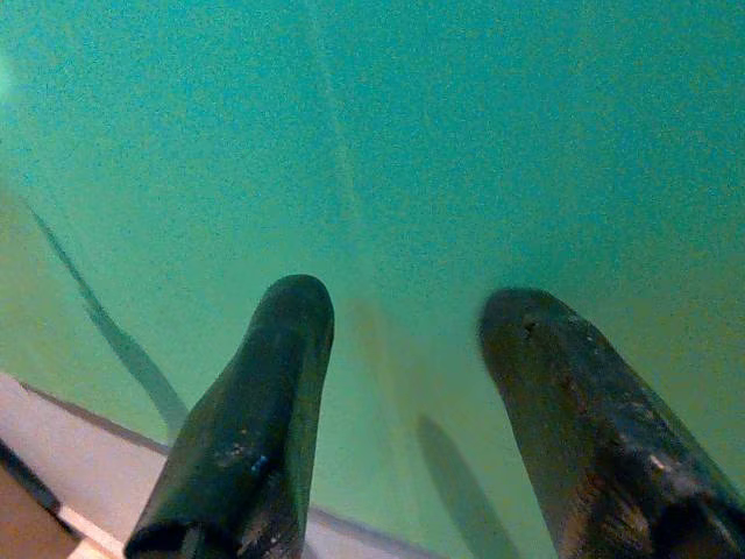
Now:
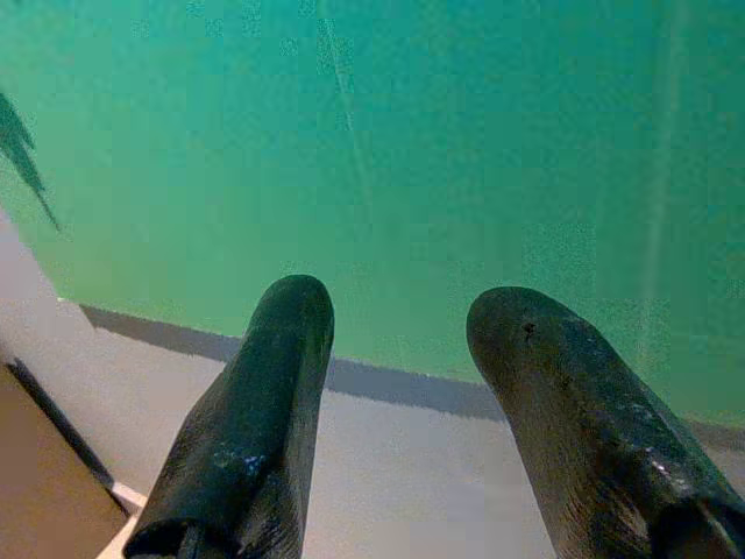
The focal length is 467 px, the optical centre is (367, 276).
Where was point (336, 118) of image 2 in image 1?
[362, 202]
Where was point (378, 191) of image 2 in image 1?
[432, 338]
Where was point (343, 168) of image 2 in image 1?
[367, 288]
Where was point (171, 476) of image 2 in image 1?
on the gripper
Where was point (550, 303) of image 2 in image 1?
on the gripper
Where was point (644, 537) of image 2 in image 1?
on the gripper
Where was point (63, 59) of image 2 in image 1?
out of view
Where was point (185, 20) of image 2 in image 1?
out of view
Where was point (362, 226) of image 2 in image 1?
[391, 380]
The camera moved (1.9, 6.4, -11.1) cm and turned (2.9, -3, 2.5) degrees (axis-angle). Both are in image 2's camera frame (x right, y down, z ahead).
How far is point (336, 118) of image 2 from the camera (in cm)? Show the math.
In image 1: (362, 202)
Lens distortion: small
Without the rotation = (362, 202) rotated by (-2.9, 3, -2.5) degrees = (384, 226)
Shift in y = 226 - 118 = 108 px
Pixels from centre = 226 - 276 = -50 px
Depth = (focal length · move down - pixels from centre · move ahead) / shift = (467 · 6.4 - (-50) · (-11.1)) / 108 = (2988.8 - 555) / 108 = 2433.8 / 108 = 22.5 cm
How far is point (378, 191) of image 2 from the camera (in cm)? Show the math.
In image 1: (432, 338)
Lens distortion: small
Without the rotation = (432, 338) rotated by (-2.9, 3, -2.5) degrees = (461, 359)
Shift in y = 359 - 191 = 168 px
Pixels from centre = 359 - 276 = 83 px
Depth = (focal length · move down - pixels from centre · move ahead) / shift = (467 · 6.4 - 83 · (-11.1)) / 168 = (2988.8 - (-921.3)) / 168 = 3910.1 / 168 = 23.3 cm
